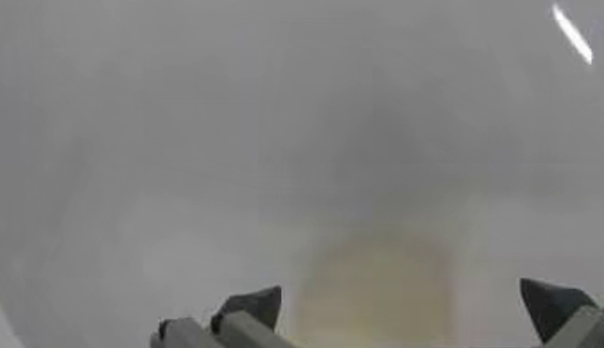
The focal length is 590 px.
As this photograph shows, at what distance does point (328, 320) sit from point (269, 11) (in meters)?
0.15

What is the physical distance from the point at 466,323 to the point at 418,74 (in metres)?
0.13

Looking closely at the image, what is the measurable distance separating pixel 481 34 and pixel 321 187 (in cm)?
11.1

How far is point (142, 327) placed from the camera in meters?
0.29

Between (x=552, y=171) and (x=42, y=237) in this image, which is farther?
(x=552, y=171)

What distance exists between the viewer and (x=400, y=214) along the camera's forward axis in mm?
296

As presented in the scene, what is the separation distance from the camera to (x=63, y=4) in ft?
0.84

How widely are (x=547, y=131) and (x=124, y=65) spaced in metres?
0.21

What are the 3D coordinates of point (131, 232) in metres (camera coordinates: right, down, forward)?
(-0.076, 0.026, 0.280)

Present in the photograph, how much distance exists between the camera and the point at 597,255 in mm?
305

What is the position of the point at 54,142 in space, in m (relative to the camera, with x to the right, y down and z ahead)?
(-0.105, -0.014, 0.267)

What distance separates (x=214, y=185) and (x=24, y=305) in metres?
0.10

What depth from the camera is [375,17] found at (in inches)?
11.14

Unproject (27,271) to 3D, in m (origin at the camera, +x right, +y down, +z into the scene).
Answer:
(-0.116, 0.042, 0.271)

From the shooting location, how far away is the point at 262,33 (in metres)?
0.28

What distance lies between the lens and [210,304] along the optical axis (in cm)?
28.9

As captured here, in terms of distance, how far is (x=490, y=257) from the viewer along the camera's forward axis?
11.95 inches

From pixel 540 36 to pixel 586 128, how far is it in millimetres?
54

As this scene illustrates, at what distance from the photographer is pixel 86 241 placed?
0.907 feet
